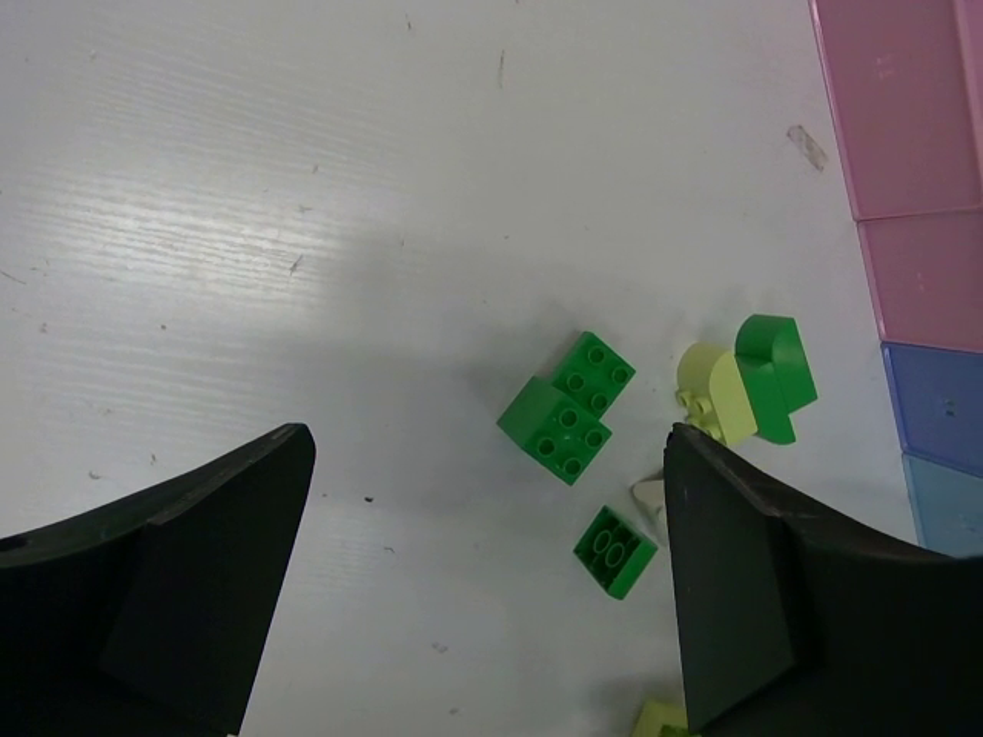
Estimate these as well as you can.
fingertips → the half-hidden green brick at (592, 375):
0.15 m
the dark green stepped brick at (544, 421) from gripper fingertips:
0.12 m
